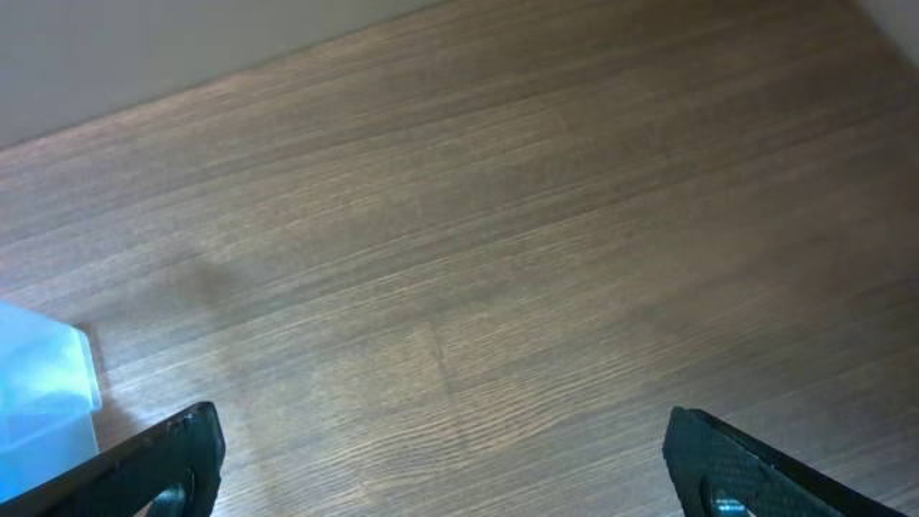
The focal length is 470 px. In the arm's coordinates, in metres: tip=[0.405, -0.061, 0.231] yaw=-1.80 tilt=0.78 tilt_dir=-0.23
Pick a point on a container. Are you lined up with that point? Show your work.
Container: pixel (49, 387)
Spot straight below the gripper: (456, 427)
Gap right in the image ≈ -0.267 m
Gap up in the image ≈ 0.023 m
Image right, in the arm's axes = (cos(yaw), sin(yaw)) = (cos(-1.80), sin(-1.80)) = (-0.227, -0.974)
Image up, in the arm's axes = (-sin(yaw), cos(yaw)) = (0.974, -0.227)
Move = gap right × image right + gap up × image up = -0.267 × (-0.227, -0.974) + 0.023 × (0.974, -0.227) = (0.083, 0.255) m
New position = tip + move = (0.405, -0.061) + (0.083, 0.255) = (0.488, 0.194) m
Distance to move = √(0.083² + 0.255²) = 0.268 m
Lined up (within 0.02 m)? 0.268 ≥ 0.02, so no
